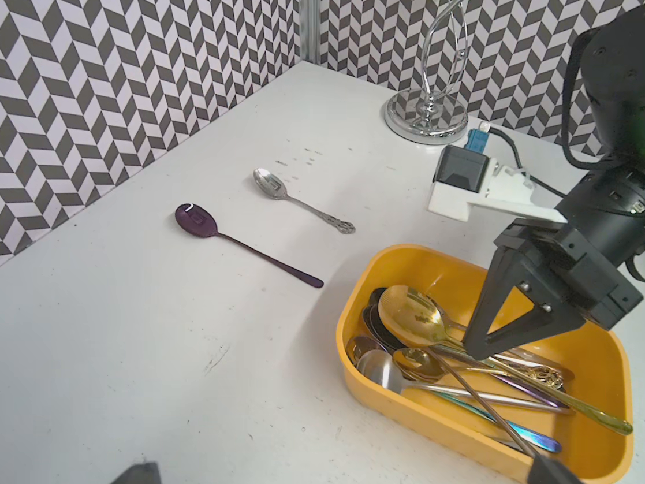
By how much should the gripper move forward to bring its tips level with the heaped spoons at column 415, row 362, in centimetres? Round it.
23
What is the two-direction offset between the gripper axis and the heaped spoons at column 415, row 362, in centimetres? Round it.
right: 10, then down: 18
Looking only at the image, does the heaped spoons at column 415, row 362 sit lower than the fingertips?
no
